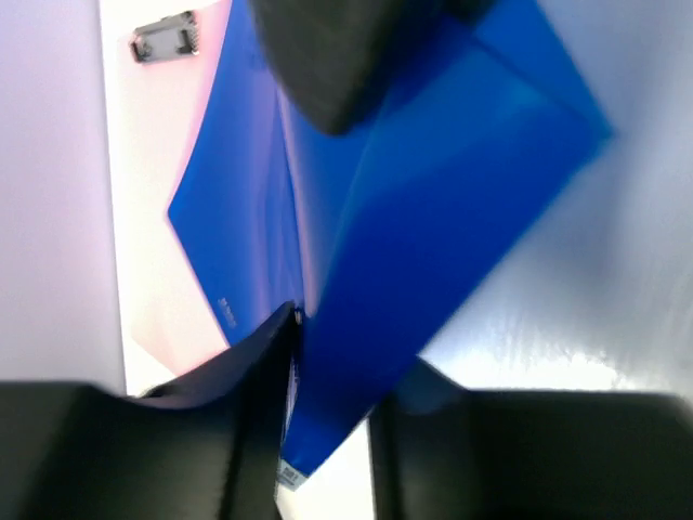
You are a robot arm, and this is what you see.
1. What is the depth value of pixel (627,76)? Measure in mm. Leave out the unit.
138
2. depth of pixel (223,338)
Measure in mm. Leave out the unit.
336
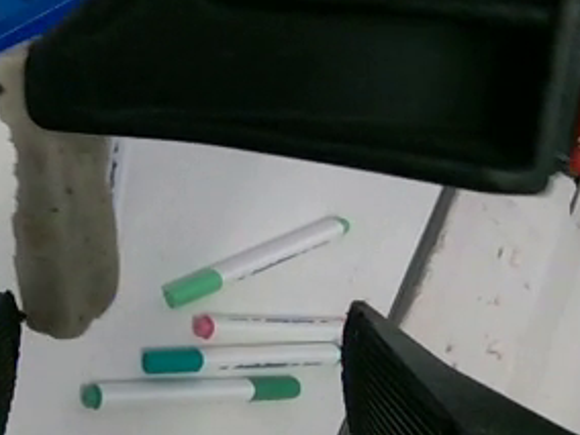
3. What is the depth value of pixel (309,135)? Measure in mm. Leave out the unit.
122
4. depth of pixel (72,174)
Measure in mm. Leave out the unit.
138
